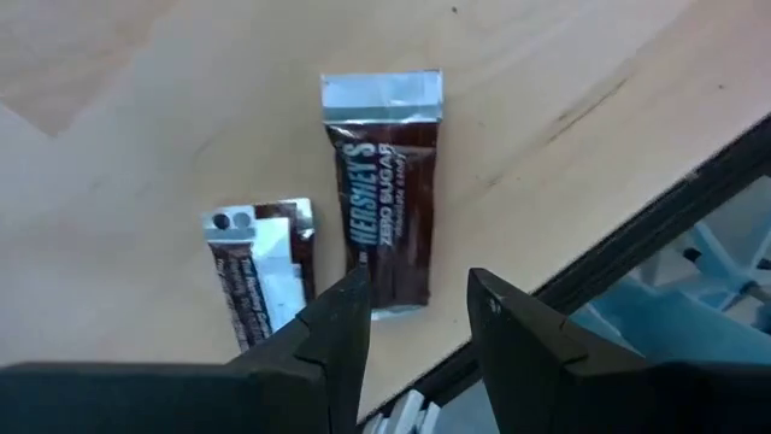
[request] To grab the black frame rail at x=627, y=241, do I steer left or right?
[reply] Right.
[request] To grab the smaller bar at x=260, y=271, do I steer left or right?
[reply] Left.
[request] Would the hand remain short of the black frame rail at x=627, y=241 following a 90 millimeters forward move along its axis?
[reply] No.
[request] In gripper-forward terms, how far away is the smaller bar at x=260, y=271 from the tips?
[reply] Roughly 0.7 centimeters.
